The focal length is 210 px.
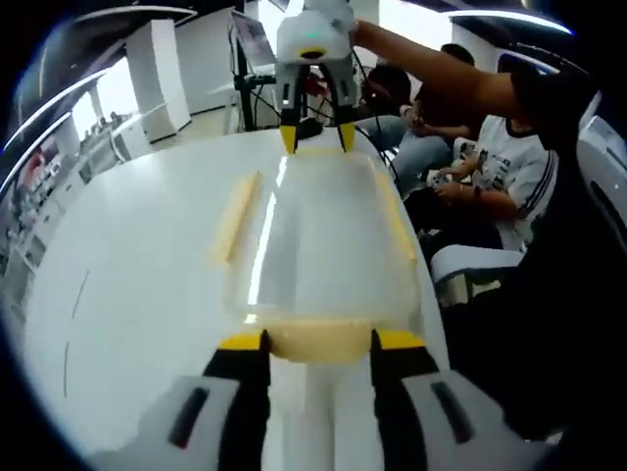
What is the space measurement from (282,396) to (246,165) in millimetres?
380

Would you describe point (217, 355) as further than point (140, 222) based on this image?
No

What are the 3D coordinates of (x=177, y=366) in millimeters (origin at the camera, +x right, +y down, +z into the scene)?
(-145, 136, 143)

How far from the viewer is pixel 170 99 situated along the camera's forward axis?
2.532m

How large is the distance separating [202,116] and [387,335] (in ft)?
16.606

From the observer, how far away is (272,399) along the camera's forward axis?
0.442 feet

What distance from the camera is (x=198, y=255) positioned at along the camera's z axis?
0.235 metres

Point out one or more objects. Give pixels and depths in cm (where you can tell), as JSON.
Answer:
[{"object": "white table", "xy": [127, 294]}, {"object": "chair", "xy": [471, 265], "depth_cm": 30.3}, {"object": "clear storage box", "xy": [318, 246]}]

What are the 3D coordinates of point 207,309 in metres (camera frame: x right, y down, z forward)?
(-0.119, 0.080, 0.189)

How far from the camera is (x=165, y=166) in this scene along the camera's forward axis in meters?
0.412

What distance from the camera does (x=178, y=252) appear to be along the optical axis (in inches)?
9.34

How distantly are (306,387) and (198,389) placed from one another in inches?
4.98

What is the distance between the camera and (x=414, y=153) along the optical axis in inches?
34.42

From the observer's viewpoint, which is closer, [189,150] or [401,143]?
[189,150]

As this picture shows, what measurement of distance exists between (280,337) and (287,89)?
9.86 inches

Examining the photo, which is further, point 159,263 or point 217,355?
point 159,263

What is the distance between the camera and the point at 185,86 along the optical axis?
297.9 cm

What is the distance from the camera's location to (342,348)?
0.331 feet
